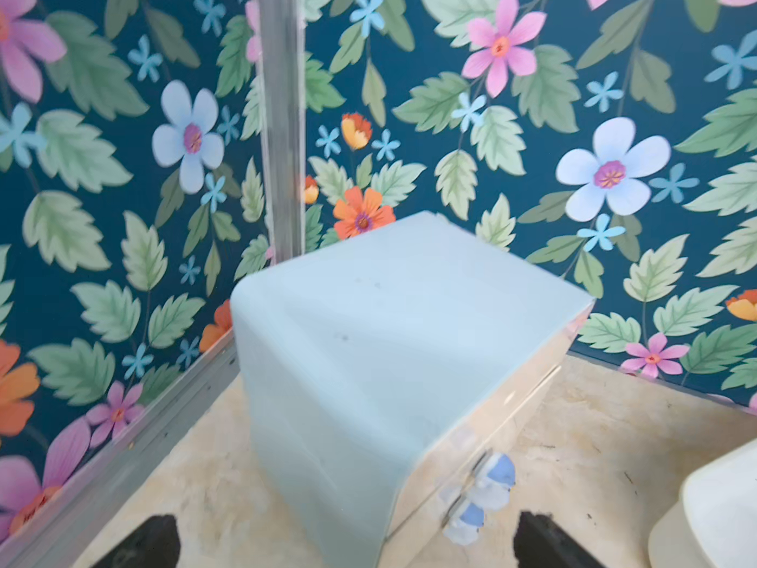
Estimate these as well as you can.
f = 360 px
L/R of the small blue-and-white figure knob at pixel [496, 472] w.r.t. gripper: right
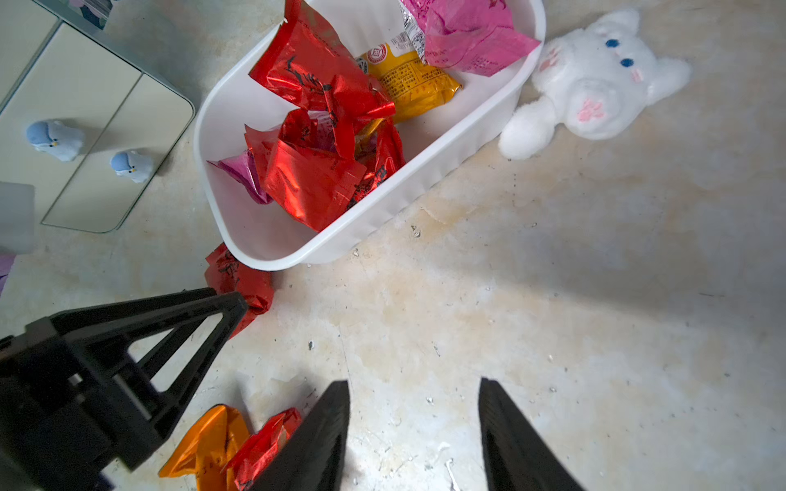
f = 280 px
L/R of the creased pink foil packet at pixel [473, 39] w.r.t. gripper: right
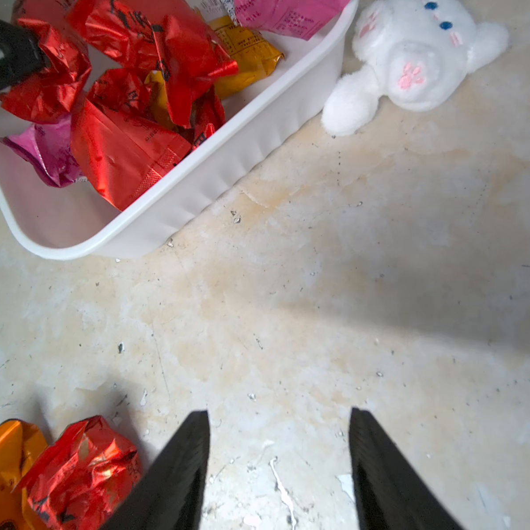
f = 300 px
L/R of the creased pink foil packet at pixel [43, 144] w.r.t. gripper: left
